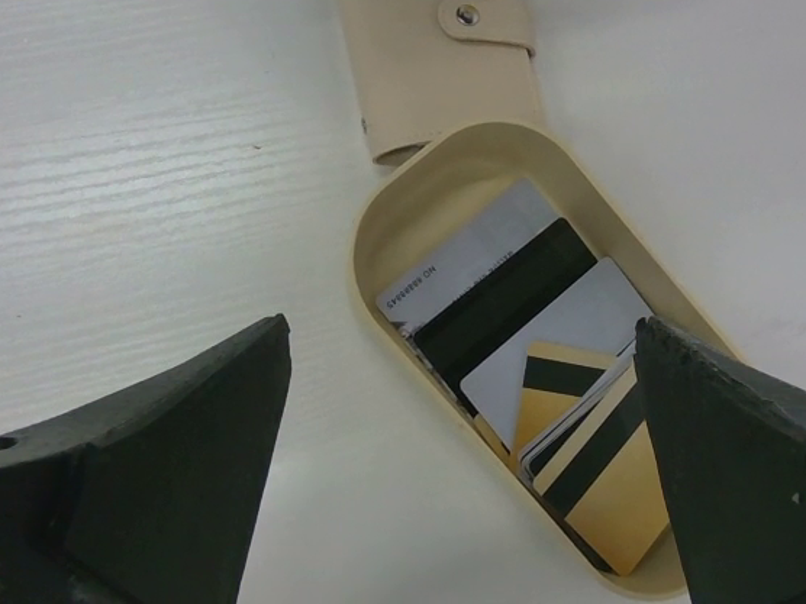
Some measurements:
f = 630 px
If this photo were mirrored horizontally, on which side of the white card seen at (590, 315) would the gripper appear, right or left?
right
Which image half, right or left, should the arm drop a lid in so it shares a side with the white card seen at (590, 315)?
right
